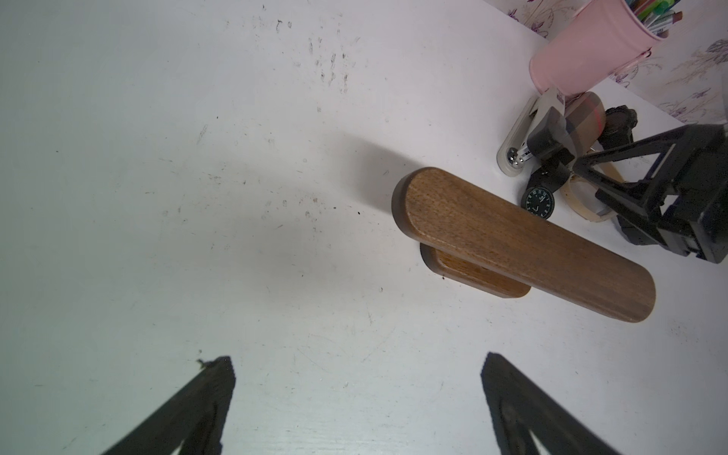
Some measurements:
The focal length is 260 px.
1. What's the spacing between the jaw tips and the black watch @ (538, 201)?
31.5 cm
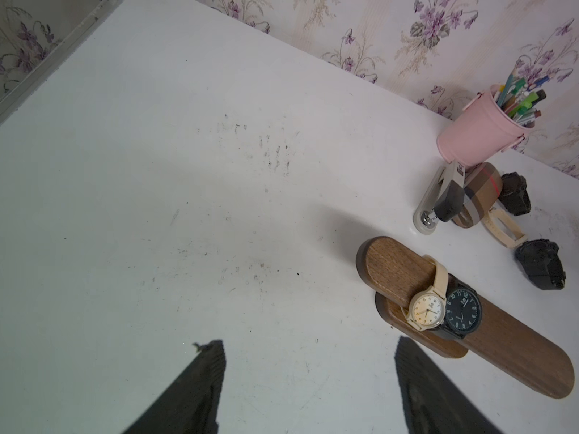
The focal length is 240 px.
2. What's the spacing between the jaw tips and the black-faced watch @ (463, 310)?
20.2 cm
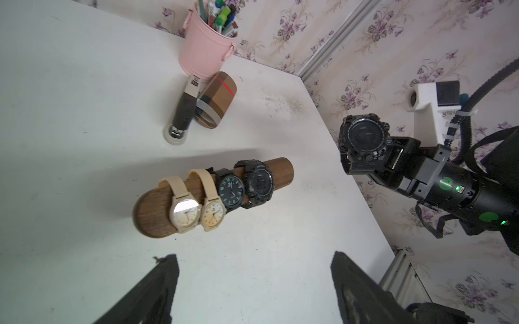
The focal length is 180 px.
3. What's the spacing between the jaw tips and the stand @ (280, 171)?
22.9 cm
